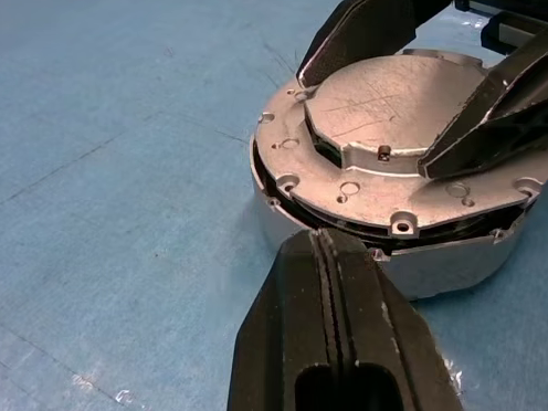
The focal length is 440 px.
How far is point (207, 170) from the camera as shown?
0.188m

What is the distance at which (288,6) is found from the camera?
0.293m

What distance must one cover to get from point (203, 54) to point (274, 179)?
15.9cm

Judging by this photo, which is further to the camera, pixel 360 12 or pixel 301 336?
pixel 360 12

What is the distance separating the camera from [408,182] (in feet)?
0.382

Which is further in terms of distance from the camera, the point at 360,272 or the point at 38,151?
the point at 38,151

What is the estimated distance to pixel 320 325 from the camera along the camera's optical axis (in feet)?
0.215

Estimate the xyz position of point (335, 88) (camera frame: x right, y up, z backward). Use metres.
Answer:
(0.020, 0.037, -0.138)

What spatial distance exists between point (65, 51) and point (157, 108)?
91 mm

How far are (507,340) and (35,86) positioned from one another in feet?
0.831

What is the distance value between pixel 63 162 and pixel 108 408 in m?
0.117

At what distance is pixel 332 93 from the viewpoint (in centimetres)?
13.7

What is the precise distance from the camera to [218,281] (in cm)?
15.2

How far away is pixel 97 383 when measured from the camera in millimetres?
131

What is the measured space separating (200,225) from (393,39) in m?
0.099

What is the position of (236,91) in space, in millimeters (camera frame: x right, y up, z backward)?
(-20, 61, -229)

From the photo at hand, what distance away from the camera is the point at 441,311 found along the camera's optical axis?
13.7 cm

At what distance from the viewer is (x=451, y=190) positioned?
11.1cm

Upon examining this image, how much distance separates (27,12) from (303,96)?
253 millimetres

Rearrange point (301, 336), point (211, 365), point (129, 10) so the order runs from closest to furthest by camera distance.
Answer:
point (301, 336), point (211, 365), point (129, 10)

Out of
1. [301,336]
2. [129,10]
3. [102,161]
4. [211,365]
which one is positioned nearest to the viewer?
[301,336]

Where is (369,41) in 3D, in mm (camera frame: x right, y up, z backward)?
(33, 57, -148)

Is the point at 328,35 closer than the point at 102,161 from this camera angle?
Yes
